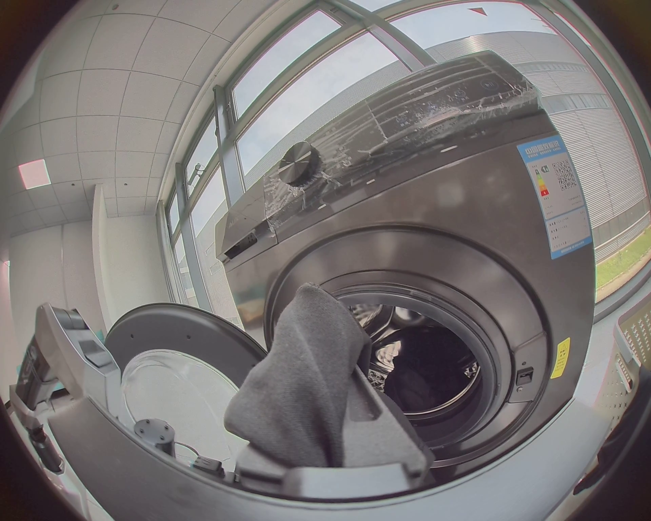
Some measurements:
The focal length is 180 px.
What distance separates point (229, 160) from the camera? Report lengths in mm. Tell me briefly. Answer: Depth: 1286 millimeters.
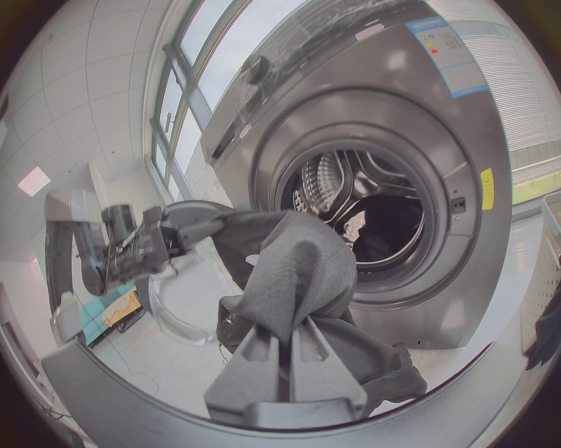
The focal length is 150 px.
What distance separates point (398, 209) from the camera? Report lengths in mm. Tell me briefly. Answer: Depth: 424 millimeters.
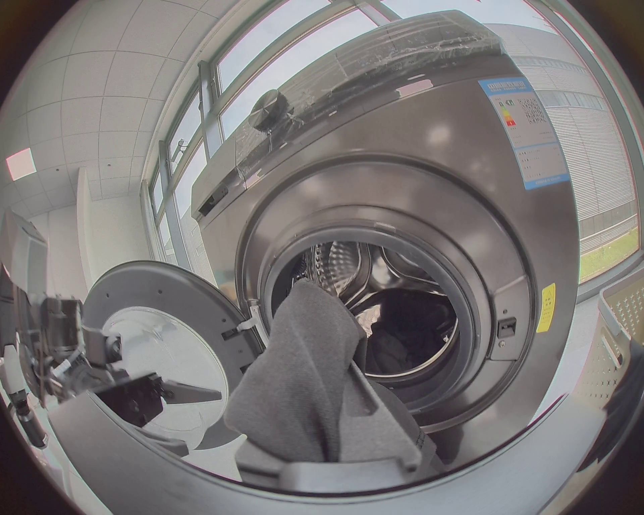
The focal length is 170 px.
What distance separates point (441, 275) from the camera? Report lengths in mm. Tell me briefly. Answer: Depth: 148 millimeters.
